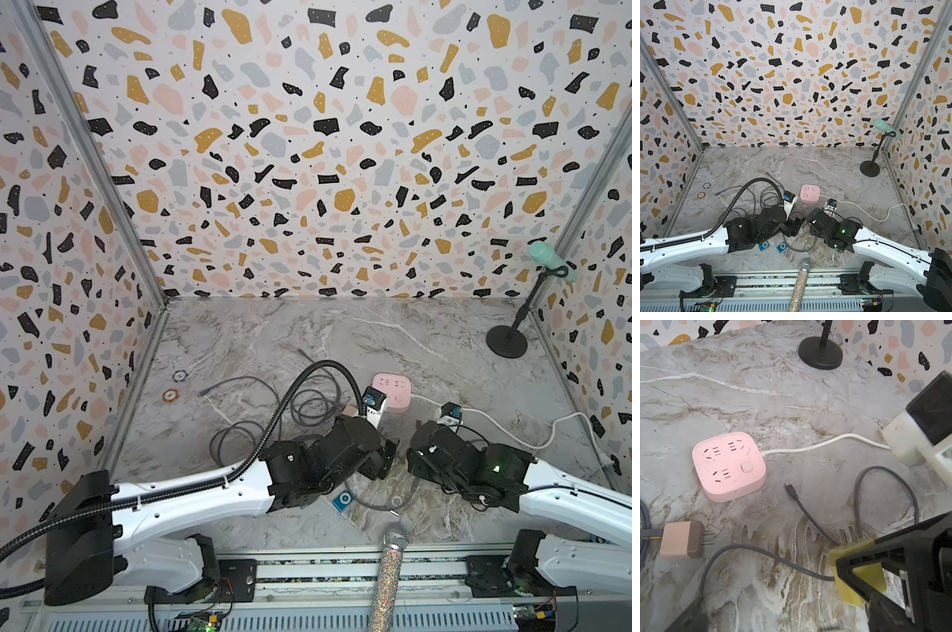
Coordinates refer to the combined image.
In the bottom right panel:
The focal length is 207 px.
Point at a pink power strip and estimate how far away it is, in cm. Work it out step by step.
Location: (730, 465)
Edges: (698, 477), (761, 454)
Span in the image = √((761 - 698)² + (477 - 454)²) = 67 px
Actual span ≈ 9.8 cm
Distance from the camera = focal length · actual span / span in the image = 207 · 9.8 / 67 = 30.3 cm
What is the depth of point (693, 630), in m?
0.079
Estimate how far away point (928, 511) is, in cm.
35.7
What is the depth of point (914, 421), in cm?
12.1
